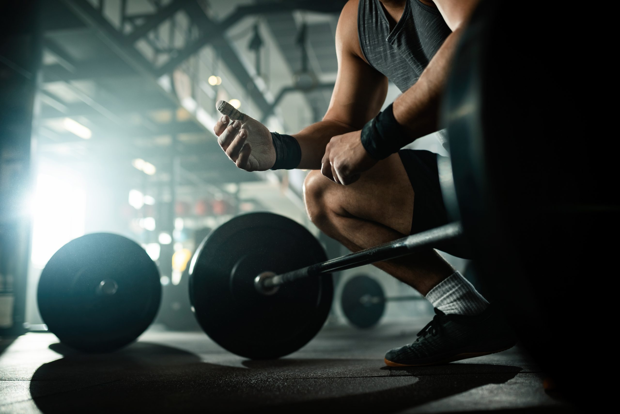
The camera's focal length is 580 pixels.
length the dark athletic sneaker seen at (454, 339) please
(Unit: m) Number only.
0.29

which is nearer, the black wristband seen at (383, 135) or the dark athletic sneaker seen at (454, 339)
black wristband

Before the grasp: does the dark athletic sneaker seen at (454, 339) fit within a 0.2 m grip aperture? Reply YES or NO.
YES

Does the black wristband seen at (383, 135) stretch wider than 0.04 m? Reply YES or NO.
YES

